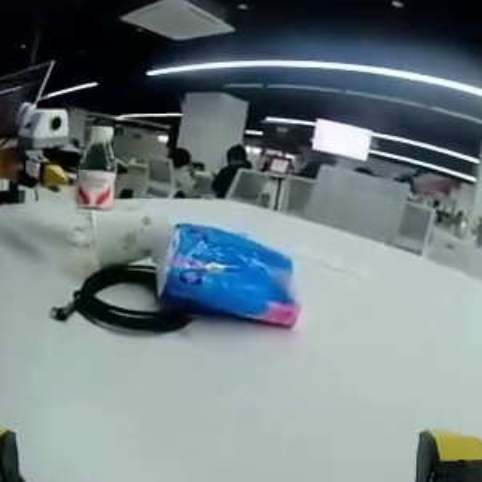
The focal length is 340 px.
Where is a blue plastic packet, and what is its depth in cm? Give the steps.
Position in the image: (216, 271)
Endpoints: (166, 256), (294, 291)
Size in the image = √((294 − 166)² + (291 − 256)²) = 133 px
True size ≈ 12.9 cm
Distance = focal length × true size ÷ size in the image = 340 × 12.9 ÷ 133 = 33.0 cm
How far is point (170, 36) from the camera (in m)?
3.559
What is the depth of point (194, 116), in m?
5.019
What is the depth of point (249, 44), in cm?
368.8
